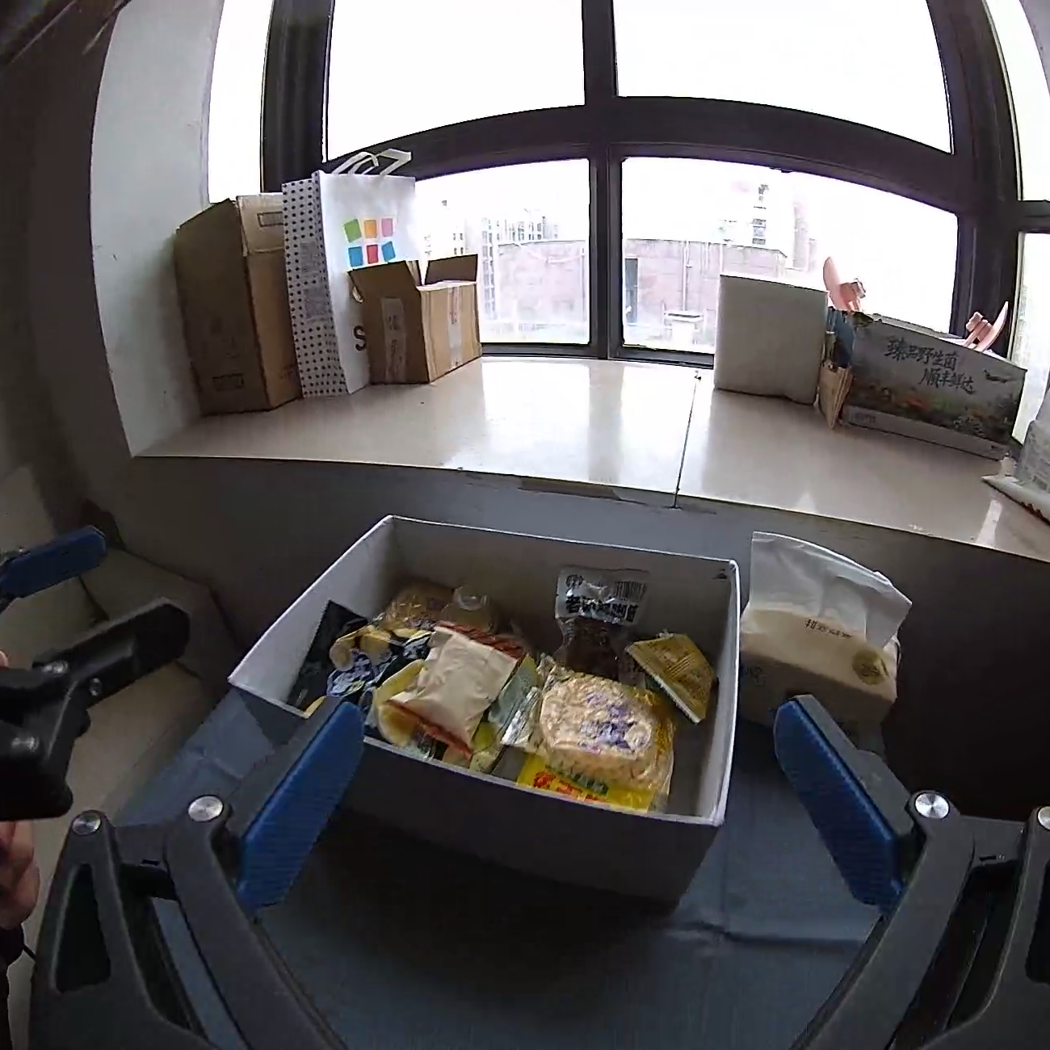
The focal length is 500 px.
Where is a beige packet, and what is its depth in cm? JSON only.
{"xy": [456, 676], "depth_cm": 29.0}
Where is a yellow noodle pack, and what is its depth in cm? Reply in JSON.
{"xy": [603, 726], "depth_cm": 28.5}
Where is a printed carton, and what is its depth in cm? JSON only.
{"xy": [929, 388], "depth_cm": 52.7}
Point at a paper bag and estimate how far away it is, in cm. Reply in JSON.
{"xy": [338, 271], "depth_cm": 66.0}
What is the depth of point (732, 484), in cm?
43.3
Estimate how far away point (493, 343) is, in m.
0.960
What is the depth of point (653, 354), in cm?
88.5
